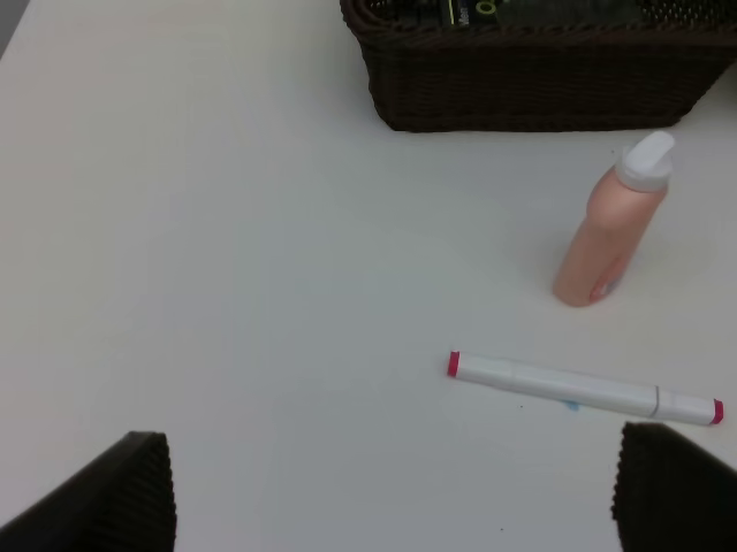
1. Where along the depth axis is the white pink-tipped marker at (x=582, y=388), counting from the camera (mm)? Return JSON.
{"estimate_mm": 408}
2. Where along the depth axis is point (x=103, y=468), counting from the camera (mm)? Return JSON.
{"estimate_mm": 104}
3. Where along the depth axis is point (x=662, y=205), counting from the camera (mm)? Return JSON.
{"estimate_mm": 503}
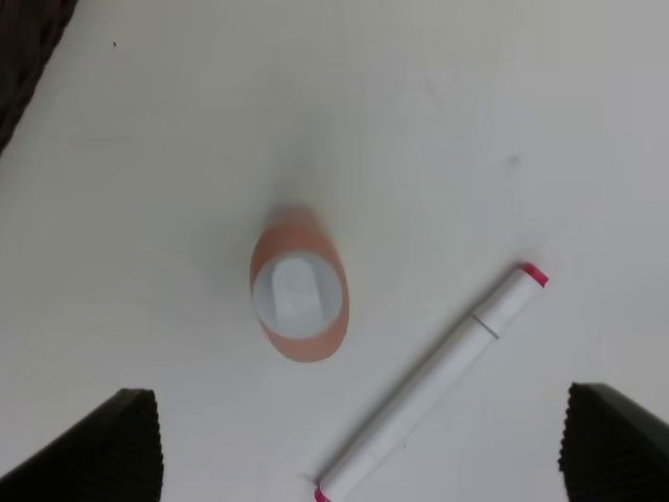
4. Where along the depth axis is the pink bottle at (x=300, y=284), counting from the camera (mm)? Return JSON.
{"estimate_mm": 173}
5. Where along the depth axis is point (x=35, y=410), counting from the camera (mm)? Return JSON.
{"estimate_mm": 286}
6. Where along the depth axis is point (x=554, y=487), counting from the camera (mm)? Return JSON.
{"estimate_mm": 313}
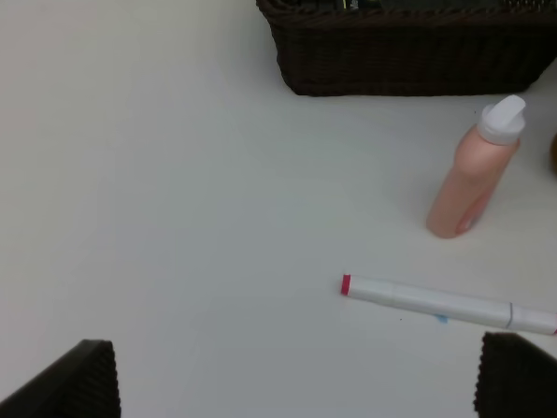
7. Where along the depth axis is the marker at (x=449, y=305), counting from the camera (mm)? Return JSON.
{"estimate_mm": 406}
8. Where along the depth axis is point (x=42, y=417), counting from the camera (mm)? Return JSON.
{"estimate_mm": 89}
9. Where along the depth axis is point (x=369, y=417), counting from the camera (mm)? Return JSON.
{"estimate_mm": 366}
